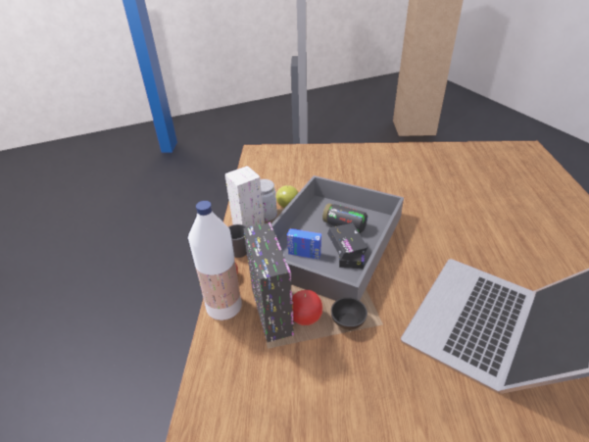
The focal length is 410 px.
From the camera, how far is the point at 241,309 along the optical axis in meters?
1.003

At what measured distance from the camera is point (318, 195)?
4.480ft

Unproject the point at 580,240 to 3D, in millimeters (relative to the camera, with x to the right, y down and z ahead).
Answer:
(814, 56, 1164)

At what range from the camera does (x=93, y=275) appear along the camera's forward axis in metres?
2.175

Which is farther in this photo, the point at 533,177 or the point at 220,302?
the point at 533,177

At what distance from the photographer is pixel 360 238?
1110 millimetres

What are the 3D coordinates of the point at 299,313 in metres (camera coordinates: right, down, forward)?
(0.011, 0.207, 0.916)

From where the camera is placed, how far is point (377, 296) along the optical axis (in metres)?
1.024

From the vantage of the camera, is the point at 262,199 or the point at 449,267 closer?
the point at 449,267

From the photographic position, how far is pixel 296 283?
1049 mm

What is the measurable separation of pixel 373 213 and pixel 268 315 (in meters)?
0.565

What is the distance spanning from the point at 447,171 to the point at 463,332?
28.52 inches

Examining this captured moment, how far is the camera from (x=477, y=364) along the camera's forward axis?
857 millimetres

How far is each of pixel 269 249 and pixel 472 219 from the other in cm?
72.1

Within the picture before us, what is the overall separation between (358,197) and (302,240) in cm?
29.4

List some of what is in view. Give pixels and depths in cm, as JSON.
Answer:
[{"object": "laptop", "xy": [511, 327], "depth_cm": 92.5}, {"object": "box", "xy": [347, 240], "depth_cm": 109.6}]

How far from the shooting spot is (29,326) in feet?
6.305

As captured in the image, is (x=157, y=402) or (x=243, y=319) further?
(x=157, y=402)
